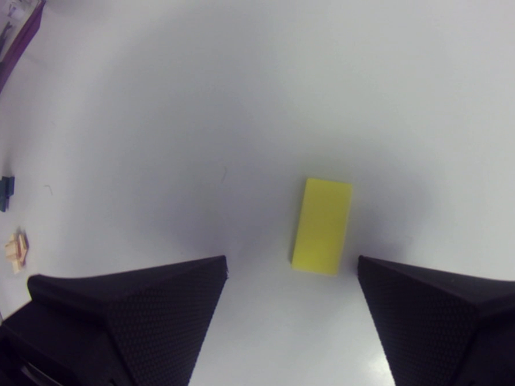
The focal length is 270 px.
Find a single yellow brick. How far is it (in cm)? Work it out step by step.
Location: (321, 224)
Endpoints: (313, 273), (330, 181)
Apparent size = √((330 − 313)² + (273 − 181)²) = 94 px
Physical size ≈ 4.2 cm
Depth = focal length × physical size ÷ apparent size = 270 × 4.2 ÷ 94 = 12.1 cm
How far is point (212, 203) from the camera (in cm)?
12.9
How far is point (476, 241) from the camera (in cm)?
11.0
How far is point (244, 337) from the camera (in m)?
0.12
